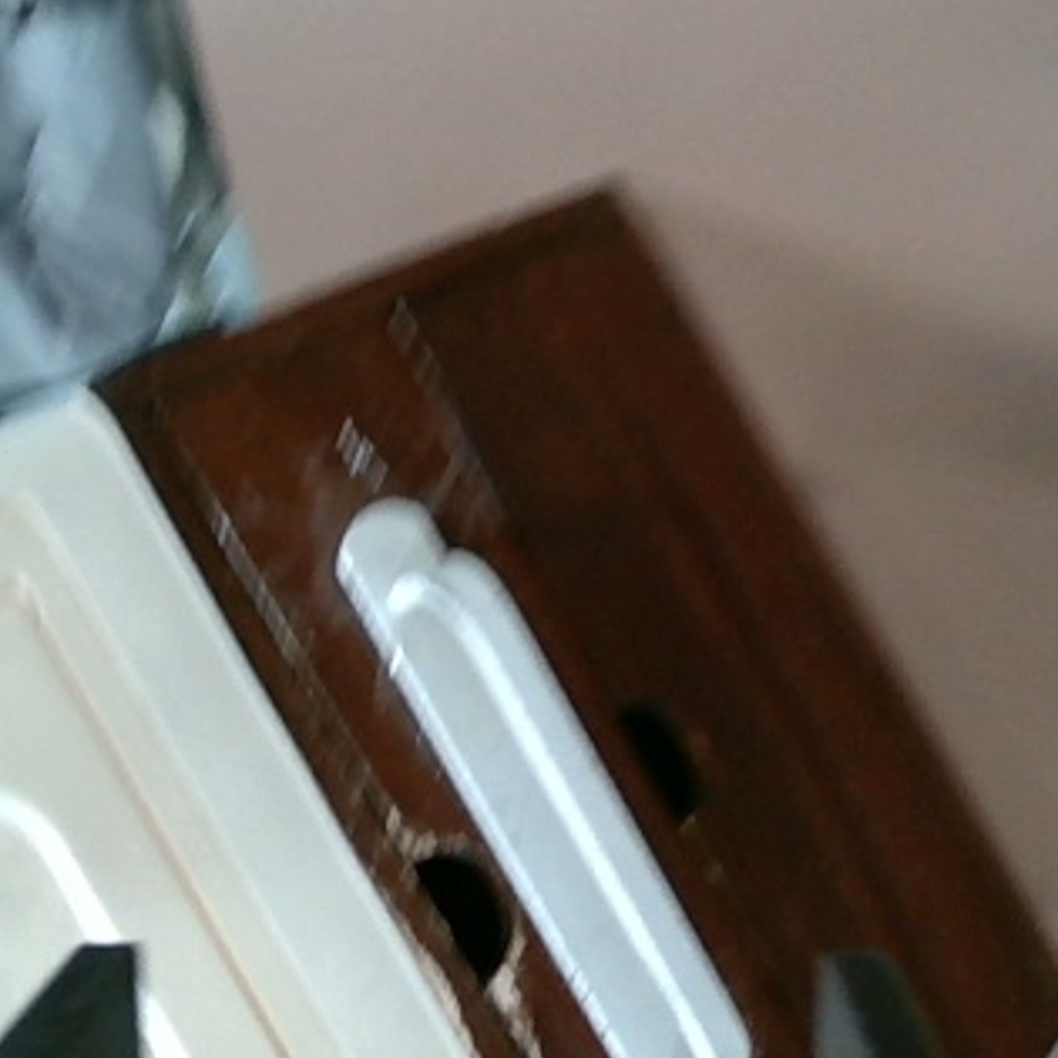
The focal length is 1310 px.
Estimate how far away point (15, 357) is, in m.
1.11
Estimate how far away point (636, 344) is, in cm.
44.6
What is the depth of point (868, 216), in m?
0.41
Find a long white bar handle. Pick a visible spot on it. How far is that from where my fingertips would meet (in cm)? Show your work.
Where the fingertips would meet: at (467, 916), depth ≈ 16.3 cm
Long white bar handle: at (542, 831), depth ≈ 36.5 cm
Forward = object depth - fingertip depth = 36.5 - 16.3 = 20.2 cm
Right of the fingertips ≈ 0.6 cm
Down from the fingertips ≈ 4.1 cm
Total distance = √(forward² + right² + down²) = √(20.2² + 0.6² + 4.1²) = 20.6 cm
